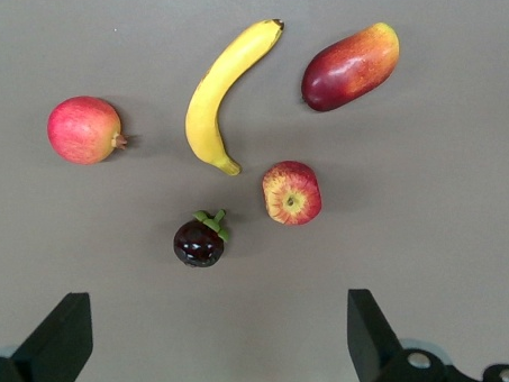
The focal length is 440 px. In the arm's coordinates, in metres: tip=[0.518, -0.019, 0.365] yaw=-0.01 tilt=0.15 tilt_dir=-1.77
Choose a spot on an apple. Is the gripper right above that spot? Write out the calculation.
Apple: pixel (291, 192)
Spot straight below the gripper: (249, 114)
Offset right in the image ≈ 0.047 m
Offset up in the image ≈ -0.077 m
Image right, in the arm's axes = (cos(yaw), sin(yaw)) = (cos(-0.01), sin(-0.01)) = (1.000, -0.010)
Image up, in the arm's axes = (-sin(yaw), cos(yaw)) = (0.010, 1.000)
Move = offset right * image right + offset up * image up = 0.047 * (1.000, -0.010) + (-0.077) * (0.010, 1.000) = (0.046, -0.077) m
New position = tip + move = (0.518, -0.019) + (0.046, -0.077) = (0.564, -0.096) m
Length of the move = sqrt(0.046^2 + (-0.077)^2) = 0.090 m
Lined up (within 0.02 m)? 0.090 >= 0.02, so no
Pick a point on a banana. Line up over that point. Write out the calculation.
Banana: pixel (221, 91)
Spot straight below the gripper: (249, 114)
Offset right in the image ≈ -0.029 m
Offset up in the image ≈ 0.033 m
Image right, in the arm's axes = (cos(yaw), sin(yaw)) = (cos(-0.01), sin(-0.01)) = (1.000, -0.010)
Image up, in the arm's axes = (-sin(yaw), cos(yaw)) = (0.010, 1.000)
Move = offset right * image right + offset up * image up = -0.029 * (1.000, -0.010) + 0.033 * (0.010, 1.000) = (-0.029, 0.033) m
New position = tip + move = (0.518, -0.019) + (-0.029, 0.033) = (0.489, 0.014) m
Length of the move = sqrt((-0.029)^2 + 0.033^2) = 0.044 m
Lined up before moving (within 0.02 m)? 0.044 >= 0.02, so no
